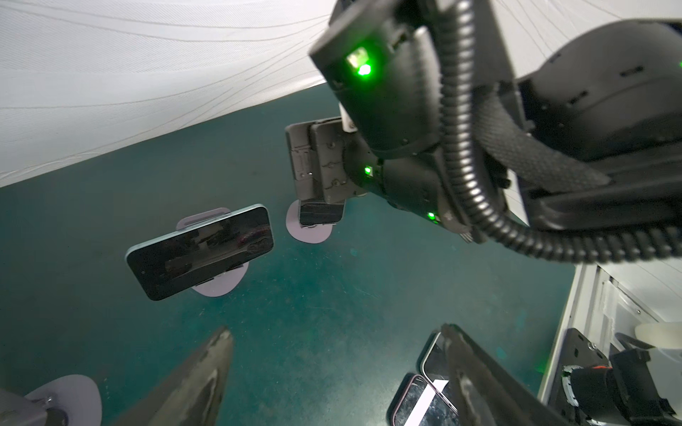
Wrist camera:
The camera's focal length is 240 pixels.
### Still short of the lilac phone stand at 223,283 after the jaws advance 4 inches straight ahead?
Yes.

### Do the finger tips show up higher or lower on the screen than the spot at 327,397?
In the photo, the finger tips appear higher than the spot at 327,397.

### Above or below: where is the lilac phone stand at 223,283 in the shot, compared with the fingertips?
In the shot, the lilac phone stand at 223,283 is above the fingertips.

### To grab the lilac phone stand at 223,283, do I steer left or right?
It's left for the lilac phone stand at 223,283.

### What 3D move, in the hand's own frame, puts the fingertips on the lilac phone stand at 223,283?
The gripper should go 6.2 inches to the left, 6.3 inches down and 7.9 inches forward.

